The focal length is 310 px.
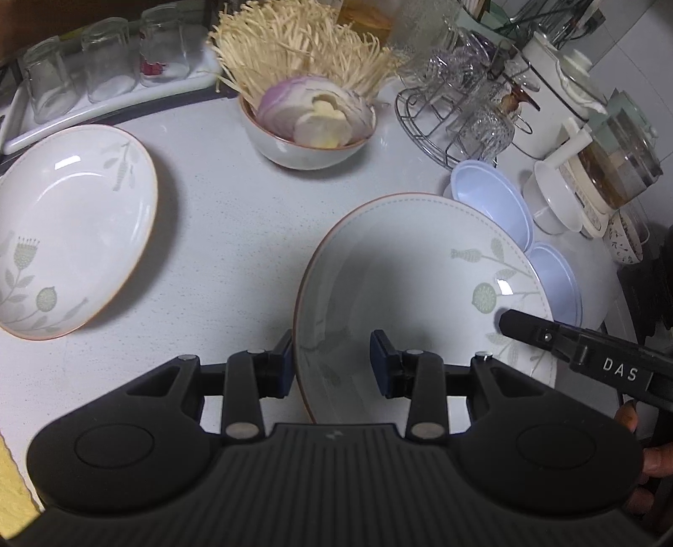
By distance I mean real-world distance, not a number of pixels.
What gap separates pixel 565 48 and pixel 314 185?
0.898 m

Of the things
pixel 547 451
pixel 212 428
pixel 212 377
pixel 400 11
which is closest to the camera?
pixel 547 451

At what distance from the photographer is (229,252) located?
0.233 meters

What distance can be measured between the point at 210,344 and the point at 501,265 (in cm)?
21.2

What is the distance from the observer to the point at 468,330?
0.671 ft

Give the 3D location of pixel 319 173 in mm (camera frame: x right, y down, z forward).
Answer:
(-16, -86, 290)

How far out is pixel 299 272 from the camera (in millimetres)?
246

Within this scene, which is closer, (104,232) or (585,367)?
(585,367)

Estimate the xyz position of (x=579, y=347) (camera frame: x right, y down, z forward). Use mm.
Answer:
(128, 44, 125)

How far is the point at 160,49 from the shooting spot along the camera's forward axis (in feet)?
0.762

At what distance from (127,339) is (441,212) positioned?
231 millimetres

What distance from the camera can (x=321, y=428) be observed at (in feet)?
0.200

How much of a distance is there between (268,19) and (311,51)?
4.7 cm

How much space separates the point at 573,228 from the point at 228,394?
470 millimetres

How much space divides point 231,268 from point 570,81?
52.0cm

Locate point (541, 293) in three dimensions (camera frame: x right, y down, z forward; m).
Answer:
(0.149, 0.021, 0.195)

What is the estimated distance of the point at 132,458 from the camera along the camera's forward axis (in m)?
0.043

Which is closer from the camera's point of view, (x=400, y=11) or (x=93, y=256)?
(x=93, y=256)

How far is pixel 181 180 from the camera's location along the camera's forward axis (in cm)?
24.1

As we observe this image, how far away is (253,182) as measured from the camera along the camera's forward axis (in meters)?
0.263

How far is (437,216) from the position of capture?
192 mm

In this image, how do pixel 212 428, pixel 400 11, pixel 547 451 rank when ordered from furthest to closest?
1. pixel 400 11
2. pixel 212 428
3. pixel 547 451

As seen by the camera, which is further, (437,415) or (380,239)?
(380,239)
